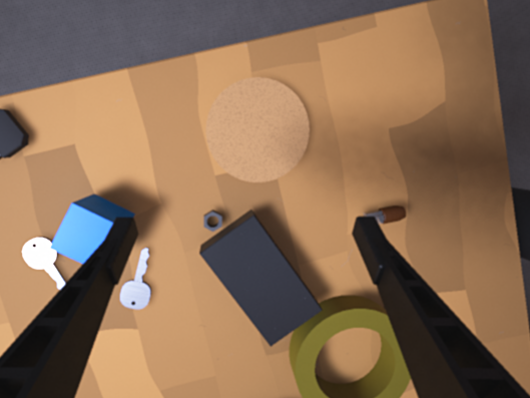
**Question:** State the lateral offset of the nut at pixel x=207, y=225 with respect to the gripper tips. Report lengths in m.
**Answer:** Left 0.03m.

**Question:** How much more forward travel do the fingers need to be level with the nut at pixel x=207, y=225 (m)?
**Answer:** 0.10m.

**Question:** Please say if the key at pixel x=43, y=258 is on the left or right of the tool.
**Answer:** Left.

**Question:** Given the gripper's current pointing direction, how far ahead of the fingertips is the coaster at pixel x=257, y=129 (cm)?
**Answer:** 14cm.

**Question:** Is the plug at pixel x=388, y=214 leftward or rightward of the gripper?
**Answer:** Right.

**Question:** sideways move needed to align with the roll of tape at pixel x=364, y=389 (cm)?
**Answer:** Right 12cm.

